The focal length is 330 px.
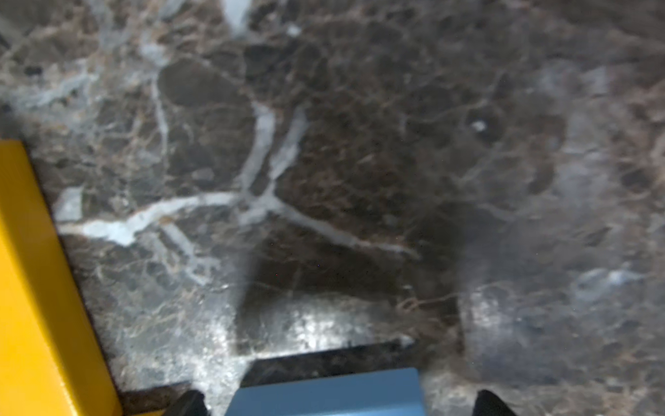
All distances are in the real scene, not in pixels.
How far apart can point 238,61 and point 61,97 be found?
52mm

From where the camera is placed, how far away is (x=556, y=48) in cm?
7.9

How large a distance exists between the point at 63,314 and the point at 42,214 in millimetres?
28

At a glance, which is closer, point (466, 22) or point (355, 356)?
point (466, 22)

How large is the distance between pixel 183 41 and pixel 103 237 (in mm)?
60

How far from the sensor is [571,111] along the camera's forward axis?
0.08 m

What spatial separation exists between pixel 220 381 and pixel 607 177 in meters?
0.13

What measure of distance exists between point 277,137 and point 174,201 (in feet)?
0.12

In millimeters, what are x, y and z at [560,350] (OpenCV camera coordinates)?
(68, 40, 97)

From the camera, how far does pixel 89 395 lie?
0.10m

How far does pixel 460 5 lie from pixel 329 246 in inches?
2.59

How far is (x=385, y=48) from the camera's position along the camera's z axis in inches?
3.24

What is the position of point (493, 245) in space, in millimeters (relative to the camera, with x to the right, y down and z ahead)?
(45, 10, 92)

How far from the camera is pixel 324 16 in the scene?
0.08m

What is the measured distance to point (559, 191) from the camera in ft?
0.28

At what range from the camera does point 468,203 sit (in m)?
0.09

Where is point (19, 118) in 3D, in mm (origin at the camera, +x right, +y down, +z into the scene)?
(-89, -24, 95)

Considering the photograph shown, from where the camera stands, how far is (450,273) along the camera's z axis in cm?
9.5

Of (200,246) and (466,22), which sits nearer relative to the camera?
(466,22)

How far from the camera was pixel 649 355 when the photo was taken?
95 mm

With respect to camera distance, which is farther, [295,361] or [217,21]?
[295,361]
